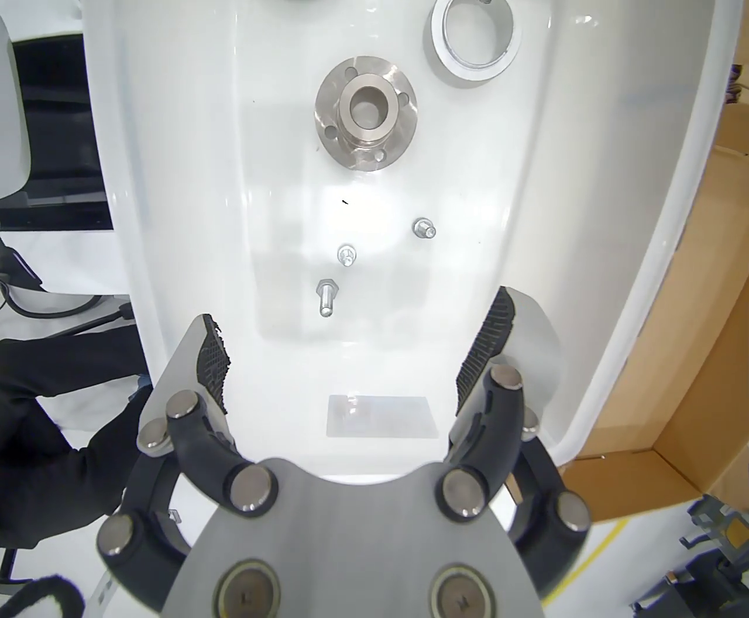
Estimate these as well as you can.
### Determine the distance from the small silver bolt at column 347, row 254 to the round metal flange at column 373, row 82. Answer in a sentence.
The 3D distance between the small silver bolt at column 347, row 254 and the round metal flange at column 373, row 82 comes to 0.09 m.

